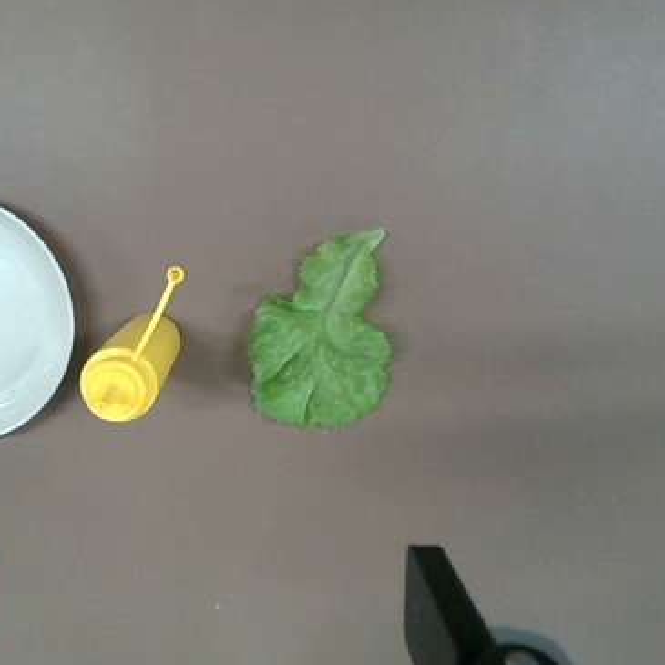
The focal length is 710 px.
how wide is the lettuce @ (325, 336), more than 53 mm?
Yes.
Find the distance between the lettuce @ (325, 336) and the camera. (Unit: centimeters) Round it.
55 cm.
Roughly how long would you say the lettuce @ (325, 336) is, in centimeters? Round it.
14 cm.
